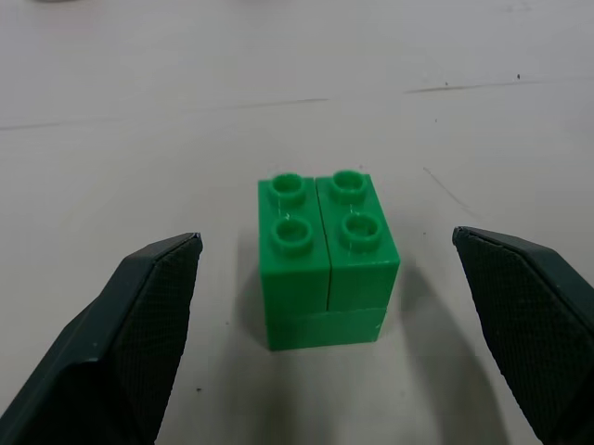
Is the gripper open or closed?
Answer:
It is open.
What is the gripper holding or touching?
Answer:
The gripper isn't holding or touching anything.
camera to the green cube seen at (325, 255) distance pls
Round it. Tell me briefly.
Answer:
Estimated at 9 cm.
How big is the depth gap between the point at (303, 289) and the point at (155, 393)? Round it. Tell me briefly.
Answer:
I'd say 2 cm.
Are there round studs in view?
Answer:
Yes, there are.
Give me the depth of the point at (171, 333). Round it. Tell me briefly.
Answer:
Looks like 8 cm.
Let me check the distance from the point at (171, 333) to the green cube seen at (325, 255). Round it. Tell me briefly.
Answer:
approx 4 cm
